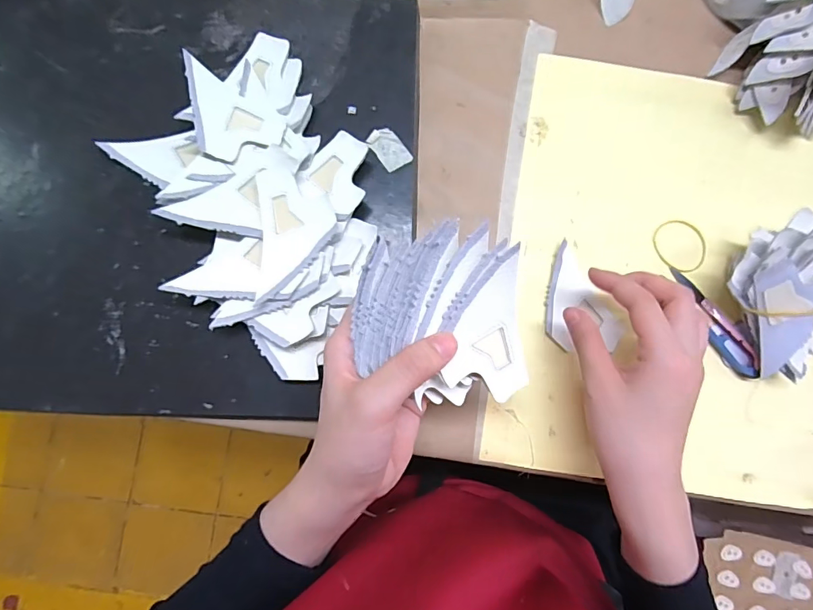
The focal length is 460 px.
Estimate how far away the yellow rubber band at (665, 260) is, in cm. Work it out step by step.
Opposite edges: (652, 246), (707, 246)
Physical size ≈ 4.2 cm
Size in pixels = 707 - 652 = 55 px
Distance from the camera = focal length × physical size / size in pixels = 460 × 4.2 / 55 = 35.1 cm
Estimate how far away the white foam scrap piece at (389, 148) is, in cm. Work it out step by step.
Opposite edges: (373, 130), (402, 167)
Physical size ≈ 3.3 cm
Size in pixels = √((402 - 373)² + (167 - 130)²) = 47 px
Distance from the camera = focal length × physical size / size in pixels = 460 × 3.3 / 47 = 32.3 cm
